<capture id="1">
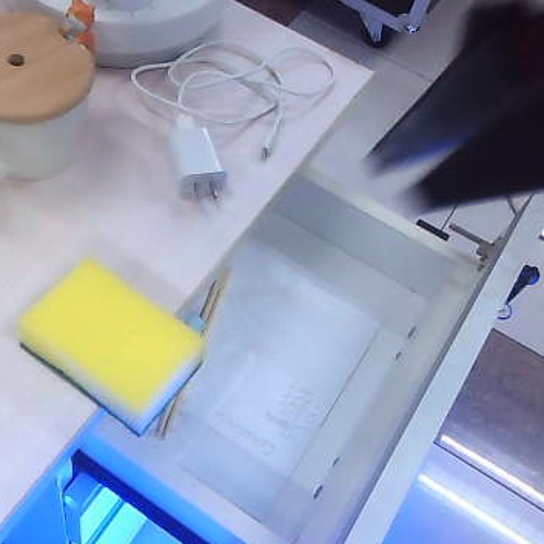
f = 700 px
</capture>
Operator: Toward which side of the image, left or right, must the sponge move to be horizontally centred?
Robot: right
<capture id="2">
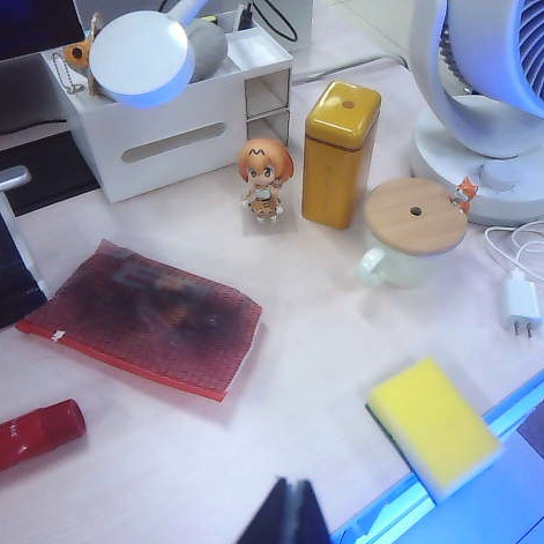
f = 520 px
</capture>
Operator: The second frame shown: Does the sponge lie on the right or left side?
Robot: right
